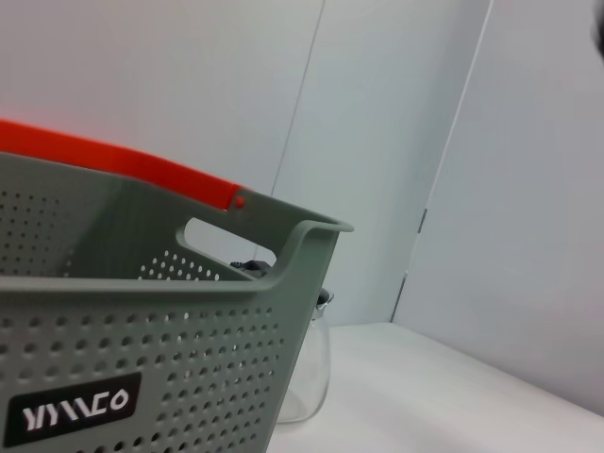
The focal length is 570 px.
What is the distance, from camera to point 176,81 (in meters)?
0.534

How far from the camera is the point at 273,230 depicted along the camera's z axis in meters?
0.420

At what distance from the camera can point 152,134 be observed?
53.2 cm

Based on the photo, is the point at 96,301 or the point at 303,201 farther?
the point at 303,201

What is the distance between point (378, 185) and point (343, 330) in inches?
8.88

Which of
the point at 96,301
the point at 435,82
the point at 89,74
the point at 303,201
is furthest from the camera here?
the point at 435,82

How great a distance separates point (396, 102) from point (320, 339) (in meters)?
0.425

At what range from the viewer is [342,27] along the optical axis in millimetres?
682

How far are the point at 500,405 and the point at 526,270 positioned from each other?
241 mm

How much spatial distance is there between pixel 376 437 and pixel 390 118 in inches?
17.72

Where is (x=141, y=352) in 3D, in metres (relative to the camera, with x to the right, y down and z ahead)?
(-0.068, 0.054, 0.254)

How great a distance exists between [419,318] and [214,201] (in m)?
0.608

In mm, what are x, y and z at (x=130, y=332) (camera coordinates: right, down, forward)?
(-71, 44, 246)

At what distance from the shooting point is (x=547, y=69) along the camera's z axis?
2.877ft

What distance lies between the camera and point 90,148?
18.76 inches

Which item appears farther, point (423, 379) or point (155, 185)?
point (423, 379)

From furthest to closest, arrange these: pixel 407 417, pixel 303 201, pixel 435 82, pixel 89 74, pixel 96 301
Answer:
pixel 435 82 → pixel 303 201 → pixel 407 417 → pixel 89 74 → pixel 96 301

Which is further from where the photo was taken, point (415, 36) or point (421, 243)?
point (421, 243)

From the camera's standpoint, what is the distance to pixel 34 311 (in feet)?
0.690

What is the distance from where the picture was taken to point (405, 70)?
805mm

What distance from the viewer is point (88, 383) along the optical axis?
0.779 ft

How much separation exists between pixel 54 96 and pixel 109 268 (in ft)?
0.483

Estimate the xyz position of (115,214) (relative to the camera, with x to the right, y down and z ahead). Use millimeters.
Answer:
(-156, -13, 497)
